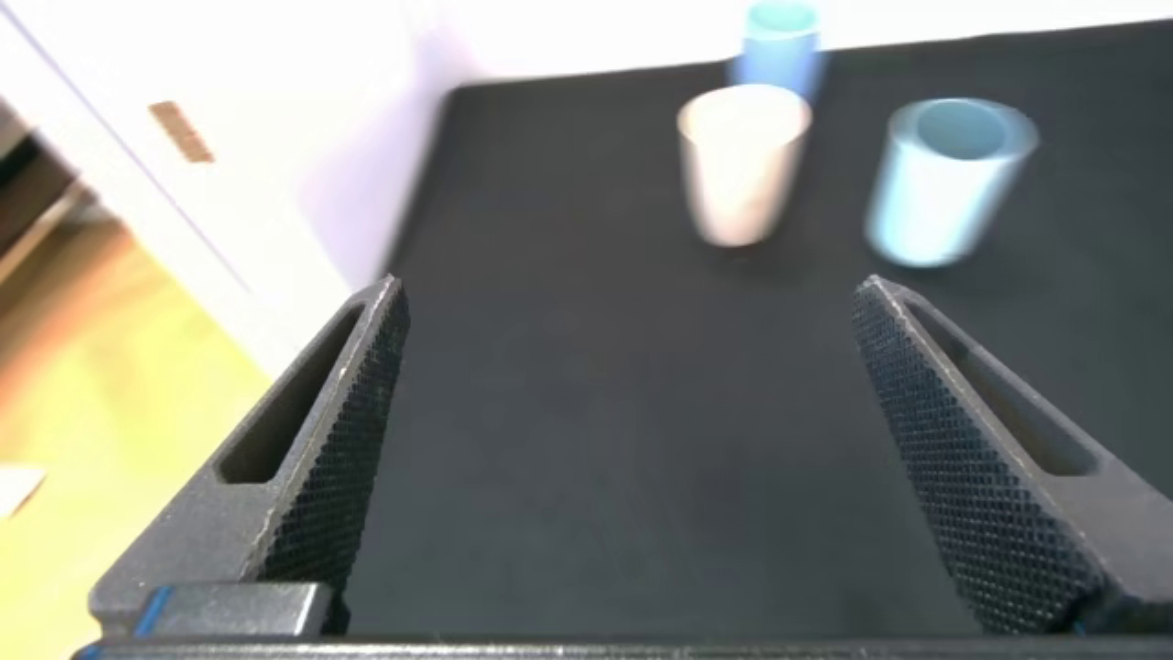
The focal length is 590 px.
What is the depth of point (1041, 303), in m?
0.400
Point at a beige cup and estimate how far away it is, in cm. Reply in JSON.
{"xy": [743, 162], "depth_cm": 40.7}
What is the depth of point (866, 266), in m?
0.448
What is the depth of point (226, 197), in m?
0.370
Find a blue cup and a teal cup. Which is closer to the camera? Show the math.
Blue cup: pixel (779, 43), depth ≈ 47.9 cm
Teal cup: pixel (944, 180), depth ≈ 37.3 cm
Depths: 37.3 < 47.9
Answer: teal cup
